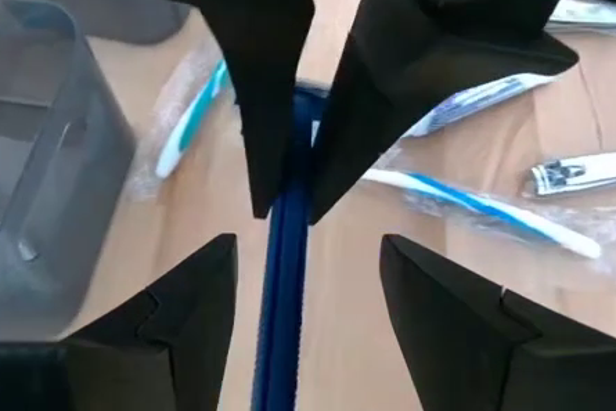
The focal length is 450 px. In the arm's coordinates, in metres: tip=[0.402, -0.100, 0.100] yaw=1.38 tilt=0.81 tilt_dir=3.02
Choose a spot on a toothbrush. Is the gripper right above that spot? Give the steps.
Toothbrush: pixel (523, 219)
Where the gripper would land: (312, 262)
Error right in the image: about 0.097 m
Error up in the image: about 0.041 m
Image right, in the arm's axes = (cos(yaw), sin(yaw)) = (cos(1.38), sin(1.38)) = (0.190, 0.982)
Image up, in the arm's axes = (-sin(yaw), cos(yaw)) = (-0.982, 0.190)
Move = error right * image right + error up * image up = 0.097 * (0.190, 0.982) + 0.041 * (-0.982, 0.190) = (-0.022, 0.103) m
Target = tip + move = (0.402, -0.100) + (-0.022, 0.103) = (0.380, 0.003) m
Length of the move = sqrt((-0.022)^2 + 0.103^2) = 0.105 m
Lined up (within 0.02 m)? 0.105 >= 0.02, so no
